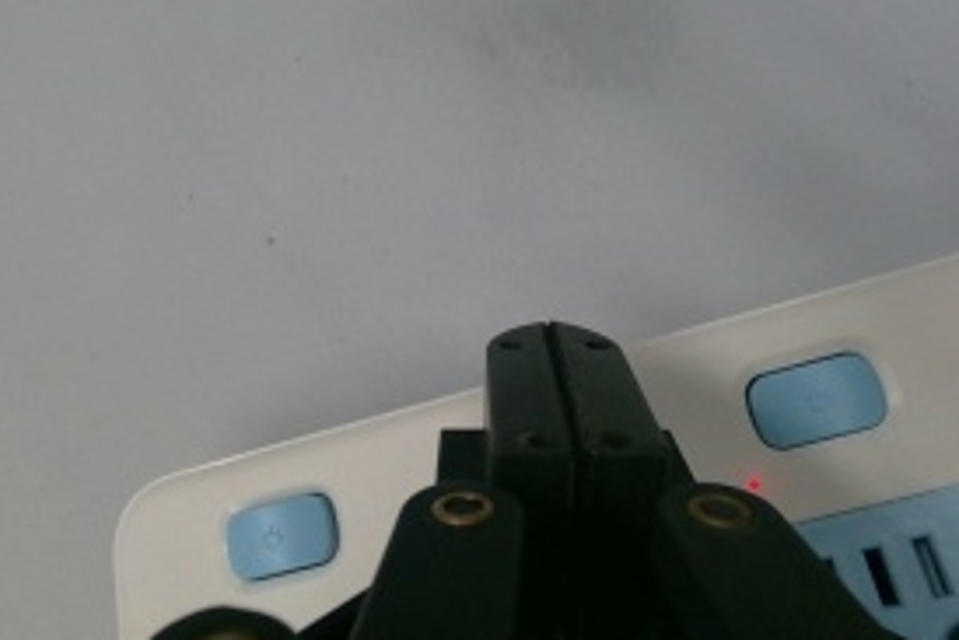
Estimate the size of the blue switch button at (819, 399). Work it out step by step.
Physical span ≈ 1.8 cm
Opposite edges: (754, 416), (880, 385)
Span in the image = √((880 − 754)² + (416 − 385)²) = 130 px
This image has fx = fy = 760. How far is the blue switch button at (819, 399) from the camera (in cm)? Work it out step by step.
Depth = focal length × physical span / span in the image = 760 × 1.8 / 130 = 10.5 cm
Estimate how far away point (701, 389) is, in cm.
11.3
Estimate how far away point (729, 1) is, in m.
0.16
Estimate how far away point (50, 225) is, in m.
0.19
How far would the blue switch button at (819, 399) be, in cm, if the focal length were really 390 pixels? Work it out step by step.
Depth = focal length × physical span / span in the image = 390 × 1.8 / 130 = 5.4 cm
